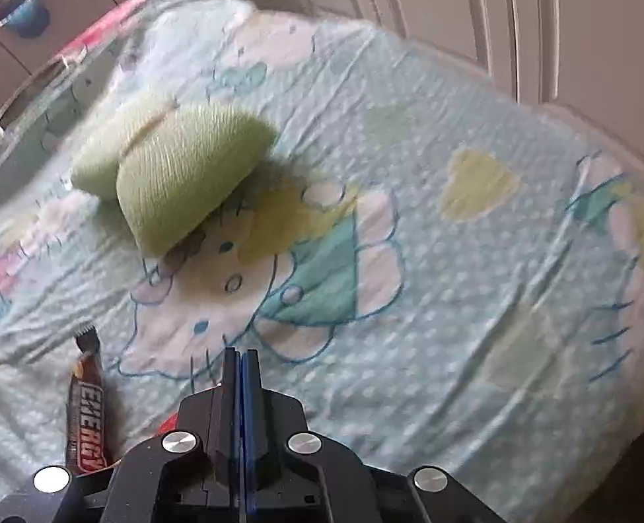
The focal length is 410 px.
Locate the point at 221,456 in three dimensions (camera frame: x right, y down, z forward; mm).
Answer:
(-19, 41, 76)

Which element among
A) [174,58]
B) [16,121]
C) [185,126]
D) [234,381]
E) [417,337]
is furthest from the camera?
[16,121]

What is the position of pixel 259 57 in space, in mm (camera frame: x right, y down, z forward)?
(-37, -138, 248)

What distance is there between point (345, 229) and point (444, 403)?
3.09 inches

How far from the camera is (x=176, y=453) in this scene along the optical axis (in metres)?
0.070

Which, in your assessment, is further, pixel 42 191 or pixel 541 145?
pixel 42 191

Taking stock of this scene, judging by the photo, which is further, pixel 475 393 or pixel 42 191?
pixel 42 191

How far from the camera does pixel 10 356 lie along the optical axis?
18.2cm

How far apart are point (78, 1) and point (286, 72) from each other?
1373 millimetres

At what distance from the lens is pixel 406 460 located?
11.1 centimetres

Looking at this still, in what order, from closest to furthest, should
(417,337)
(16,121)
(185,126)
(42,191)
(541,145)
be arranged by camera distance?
1. (417,337)
2. (541,145)
3. (185,126)
4. (42,191)
5. (16,121)

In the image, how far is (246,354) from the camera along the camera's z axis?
113 mm

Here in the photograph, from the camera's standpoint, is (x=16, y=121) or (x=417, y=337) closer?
(x=417, y=337)

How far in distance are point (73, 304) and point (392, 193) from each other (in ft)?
0.566

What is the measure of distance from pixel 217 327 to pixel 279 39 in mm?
205

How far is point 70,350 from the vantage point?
0.570 ft

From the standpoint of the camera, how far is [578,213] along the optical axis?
13.5cm

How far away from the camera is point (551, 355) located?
0.113 metres

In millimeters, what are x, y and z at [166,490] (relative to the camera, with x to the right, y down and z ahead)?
(-27, 43, 63)

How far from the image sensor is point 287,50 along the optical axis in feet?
0.790

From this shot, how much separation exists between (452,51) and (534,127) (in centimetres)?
75.4

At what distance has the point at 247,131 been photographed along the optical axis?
180mm

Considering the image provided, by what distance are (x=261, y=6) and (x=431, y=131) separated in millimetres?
1483
